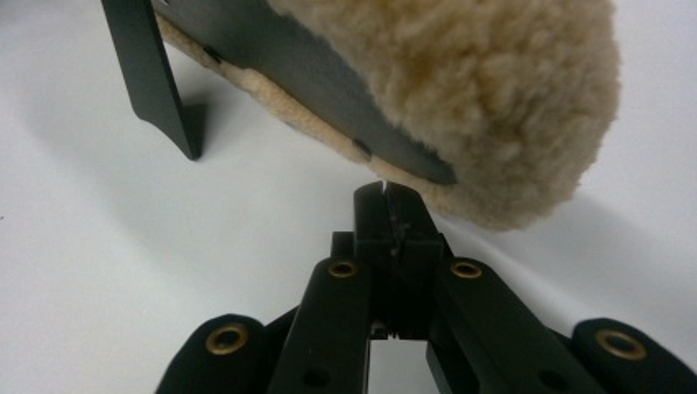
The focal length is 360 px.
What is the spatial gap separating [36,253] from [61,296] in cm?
2.6

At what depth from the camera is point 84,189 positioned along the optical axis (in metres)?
0.168

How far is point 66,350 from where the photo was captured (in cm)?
13.6

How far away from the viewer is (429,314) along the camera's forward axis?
0.079m

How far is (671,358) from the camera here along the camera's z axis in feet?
0.171

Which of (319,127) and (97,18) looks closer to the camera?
(319,127)

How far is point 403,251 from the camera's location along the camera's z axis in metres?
0.077

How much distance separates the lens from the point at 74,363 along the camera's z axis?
134 millimetres

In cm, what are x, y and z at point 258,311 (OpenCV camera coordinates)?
(-3.3, 4.3, 13.4)

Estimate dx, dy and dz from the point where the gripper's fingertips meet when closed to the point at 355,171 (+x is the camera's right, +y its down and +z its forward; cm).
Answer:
(-0.5, -1.7, 4.2)

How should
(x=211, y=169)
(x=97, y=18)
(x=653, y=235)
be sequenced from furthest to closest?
(x=97, y=18) > (x=211, y=169) > (x=653, y=235)

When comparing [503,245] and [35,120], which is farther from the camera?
[35,120]

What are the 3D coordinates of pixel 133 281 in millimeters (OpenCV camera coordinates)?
(-87, 35, 145)

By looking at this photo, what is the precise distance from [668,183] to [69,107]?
0.283 metres

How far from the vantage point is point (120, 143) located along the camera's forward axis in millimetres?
177

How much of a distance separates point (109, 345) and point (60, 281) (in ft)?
0.128

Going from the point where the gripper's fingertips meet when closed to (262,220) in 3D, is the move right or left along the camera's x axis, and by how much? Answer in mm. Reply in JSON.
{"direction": "left", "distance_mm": 45}

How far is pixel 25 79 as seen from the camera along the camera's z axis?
0.674ft

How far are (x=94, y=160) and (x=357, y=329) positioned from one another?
6.96 inches

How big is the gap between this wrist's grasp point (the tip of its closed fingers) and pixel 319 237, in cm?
3.8

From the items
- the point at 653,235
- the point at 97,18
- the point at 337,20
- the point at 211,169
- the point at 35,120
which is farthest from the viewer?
the point at 97,18

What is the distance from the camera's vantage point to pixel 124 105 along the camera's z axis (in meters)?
0.188

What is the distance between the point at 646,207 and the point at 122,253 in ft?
0.690

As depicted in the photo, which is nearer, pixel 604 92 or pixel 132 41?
pixel 604 92

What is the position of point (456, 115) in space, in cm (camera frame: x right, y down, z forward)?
(1.3, -1.0, 4.3)

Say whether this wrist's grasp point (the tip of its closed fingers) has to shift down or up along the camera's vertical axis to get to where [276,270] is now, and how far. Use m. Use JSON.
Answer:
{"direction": "down", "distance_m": 0.022}

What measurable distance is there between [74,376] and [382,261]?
0.132 metres
